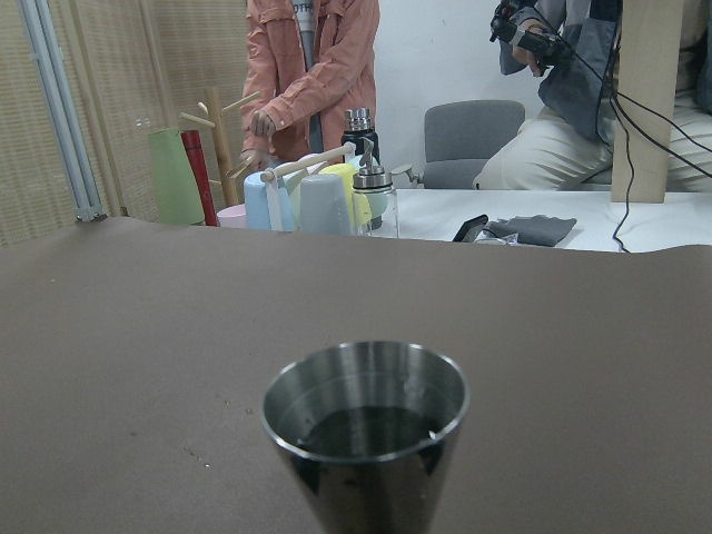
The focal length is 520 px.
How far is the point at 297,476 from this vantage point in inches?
4.63

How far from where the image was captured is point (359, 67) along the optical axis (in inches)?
46.25

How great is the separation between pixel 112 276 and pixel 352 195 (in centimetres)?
30.2

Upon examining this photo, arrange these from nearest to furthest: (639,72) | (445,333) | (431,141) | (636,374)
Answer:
(636,374) → (445,333) → (639,72) → (431,141)

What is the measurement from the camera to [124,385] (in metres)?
0.356

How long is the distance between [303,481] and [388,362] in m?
0.038

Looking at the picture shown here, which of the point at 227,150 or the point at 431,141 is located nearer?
the point at 227,150

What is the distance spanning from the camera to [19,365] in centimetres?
39.9

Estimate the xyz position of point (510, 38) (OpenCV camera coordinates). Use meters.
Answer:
(0.364, -0.551, 1.228)

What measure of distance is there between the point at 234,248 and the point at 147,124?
1.092 m

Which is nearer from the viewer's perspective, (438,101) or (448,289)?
(448,289)

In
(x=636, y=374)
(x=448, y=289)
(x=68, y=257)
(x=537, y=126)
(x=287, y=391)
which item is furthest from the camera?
(x=537, y=126)

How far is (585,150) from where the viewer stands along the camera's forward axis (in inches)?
51.91

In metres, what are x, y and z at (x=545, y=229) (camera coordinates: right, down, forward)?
(0.311, -0.066, 0.852)

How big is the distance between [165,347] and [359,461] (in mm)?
333

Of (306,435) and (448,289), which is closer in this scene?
(306,435)

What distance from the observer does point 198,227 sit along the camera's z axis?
744mm

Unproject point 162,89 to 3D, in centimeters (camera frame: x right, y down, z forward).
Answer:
(-59.9, -55.8, 159.8)

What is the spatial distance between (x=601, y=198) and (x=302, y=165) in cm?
65.0

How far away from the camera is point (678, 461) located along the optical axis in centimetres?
24.1

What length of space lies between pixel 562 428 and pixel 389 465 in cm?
19.4

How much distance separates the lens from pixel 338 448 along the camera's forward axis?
13.7cm

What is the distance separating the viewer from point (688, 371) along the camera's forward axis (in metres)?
0.305
